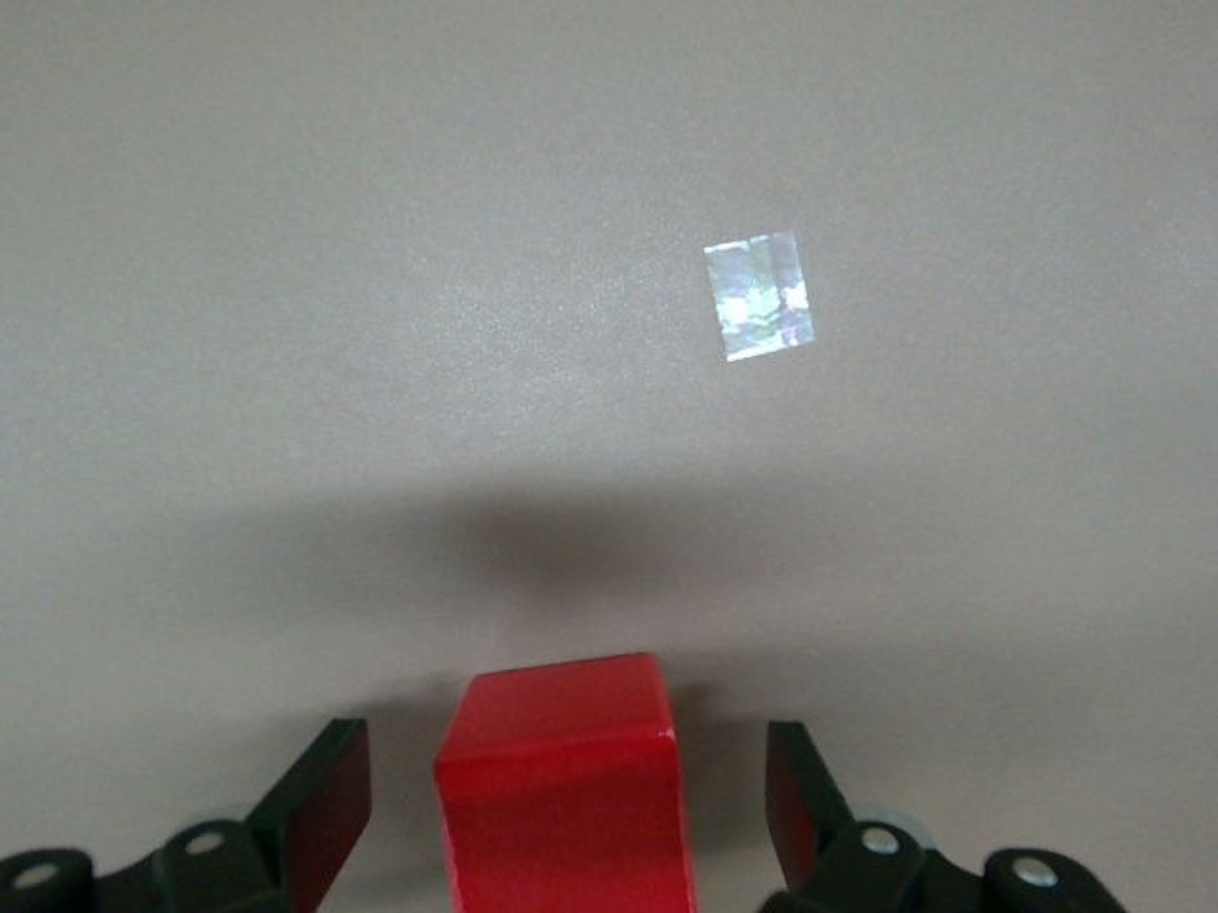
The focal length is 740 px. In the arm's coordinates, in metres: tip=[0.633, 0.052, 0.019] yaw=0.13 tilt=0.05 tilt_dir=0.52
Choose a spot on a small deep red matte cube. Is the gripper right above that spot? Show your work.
Small deep red matte cube: pixel (556, 761)
Spot straight below the gripper: (568, 743)
Offset right in the image ≈ -0.002 m
Offset up in the image ≈ 0.005 m (measured in the arm's xy plane; from this camera angle, the point appears below the landing spot)
Image right, in the arm's axes = (cos(yaw), sin(yaw)) = (cos(0.13), sin(0.13)) = (0.992, 0.130)
Image up, in the arm's axes = (-sin(yaw), cos(yaw)) = (-0.130, 0.992)
Move = offset right × image right + offset up × image up = -0.002 × (0.992, 0.130) + 0.005 × (-0.130, 0.992) = (-0.003, 0.005) m
Goal = tip + move = (0.633, 0.052) + (-0.003, 0.005) = (0.630, 0.057) m
Length of the move = √((-0.003)² + 0.005²) = 0.006 m
Lined up (within 0.02 m)? 0.006 < 0.02, so yes
